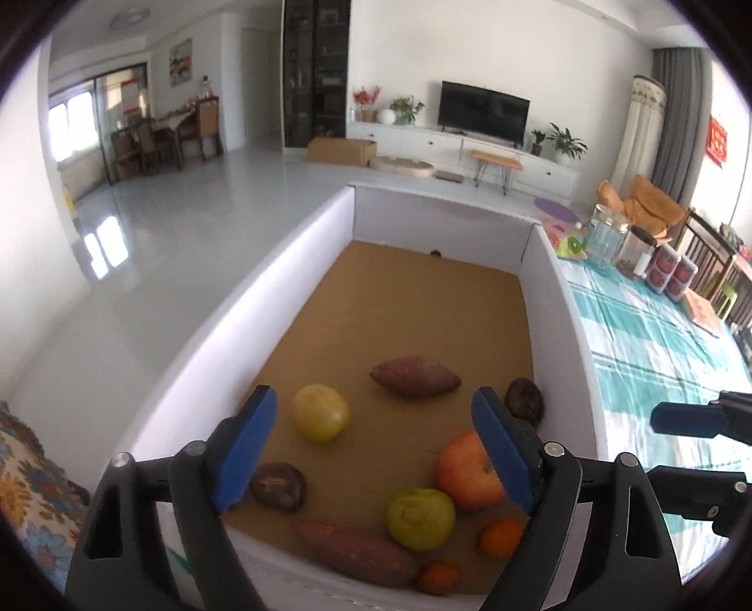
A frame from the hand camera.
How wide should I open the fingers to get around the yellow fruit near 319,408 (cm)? Roughly 4.6 centimeters
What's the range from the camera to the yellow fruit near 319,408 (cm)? Roughly 20.9 centimeters
